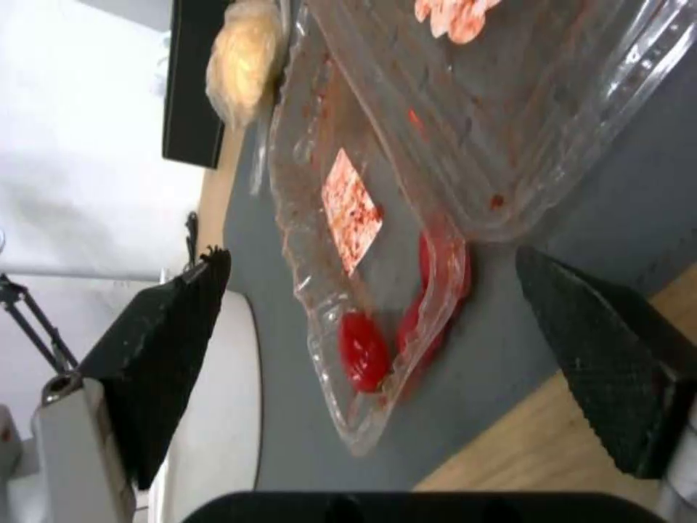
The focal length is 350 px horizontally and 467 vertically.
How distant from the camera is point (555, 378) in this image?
0.119 m

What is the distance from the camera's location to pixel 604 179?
10.8 centimetres

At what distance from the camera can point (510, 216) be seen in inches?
5.26

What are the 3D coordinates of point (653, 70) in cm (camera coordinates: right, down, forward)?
(8.5, -4.0, 9.9)

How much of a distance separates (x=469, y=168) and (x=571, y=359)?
0.241 feet

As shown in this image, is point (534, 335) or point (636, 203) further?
point (534, 335)

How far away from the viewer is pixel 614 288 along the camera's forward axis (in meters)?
0.088

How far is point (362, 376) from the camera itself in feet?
0.550

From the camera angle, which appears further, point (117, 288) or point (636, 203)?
point (117, 288)

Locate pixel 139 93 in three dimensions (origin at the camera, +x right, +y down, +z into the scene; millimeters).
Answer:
(-407, -241, 683)

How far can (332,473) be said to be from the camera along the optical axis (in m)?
0.241

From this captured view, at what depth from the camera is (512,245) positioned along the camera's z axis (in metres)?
0.133

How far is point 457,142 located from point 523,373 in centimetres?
7.6

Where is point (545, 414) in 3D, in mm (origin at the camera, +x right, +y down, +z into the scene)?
(68, 40, 122)

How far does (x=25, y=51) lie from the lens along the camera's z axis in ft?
1.939

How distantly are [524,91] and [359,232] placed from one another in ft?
0.322

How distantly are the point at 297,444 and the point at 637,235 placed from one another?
25.9 centimetres

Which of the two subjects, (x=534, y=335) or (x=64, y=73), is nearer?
(x=534, y=335)

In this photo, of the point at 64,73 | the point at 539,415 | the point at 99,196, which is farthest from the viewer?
the point at 99,196

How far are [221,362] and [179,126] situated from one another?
400 millimetres

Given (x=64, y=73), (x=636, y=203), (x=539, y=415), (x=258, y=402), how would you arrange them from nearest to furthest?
1. (x=636, y=203)
2. (x=539, y=415)
3. (x=258, y=402)
4. (x=64, y=73)

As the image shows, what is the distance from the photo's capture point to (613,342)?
0.081 m

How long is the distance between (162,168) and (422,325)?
0.802 m
